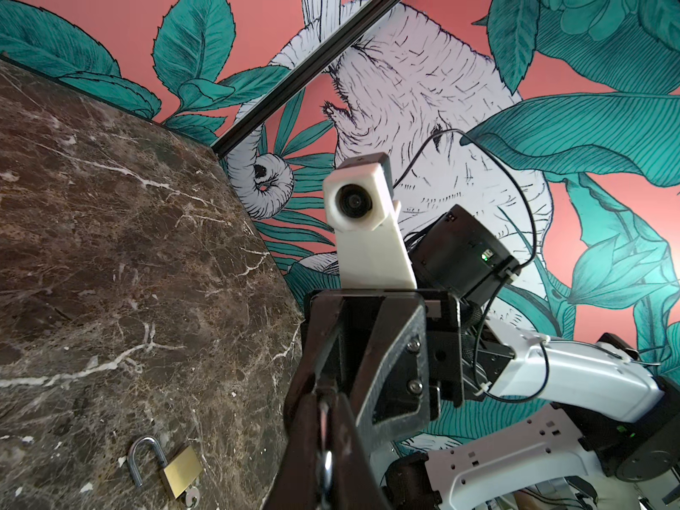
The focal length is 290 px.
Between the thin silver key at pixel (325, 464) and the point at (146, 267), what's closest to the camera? The thin silver key at pixel (325, 464).
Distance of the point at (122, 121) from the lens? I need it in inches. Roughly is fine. Approximately 18 in.
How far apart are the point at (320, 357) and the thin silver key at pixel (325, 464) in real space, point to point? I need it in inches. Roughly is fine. Approximately 3 in.
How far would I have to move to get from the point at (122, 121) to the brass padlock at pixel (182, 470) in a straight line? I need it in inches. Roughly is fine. Approximately 20 in.
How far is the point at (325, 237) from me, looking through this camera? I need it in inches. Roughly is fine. Approximately 30 in.
